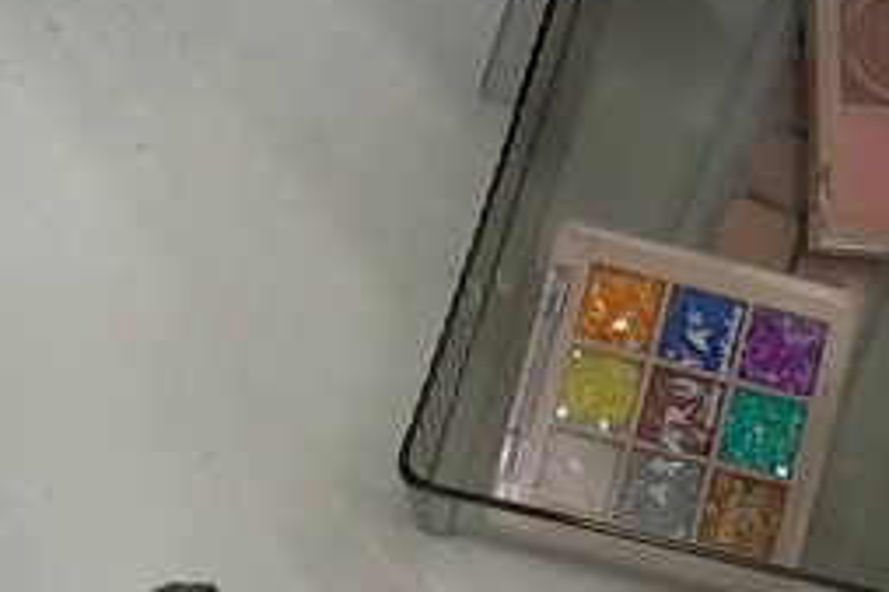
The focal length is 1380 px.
[request] Is the small multicolour eyeshadow palette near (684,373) narrow enough relative to a 9 cm gripper opening?
[reply] yes
[request] Does the small multicolour eyeshadow palette have to shift right or left so it's in the horizontal middle of the photo?
[reply] left
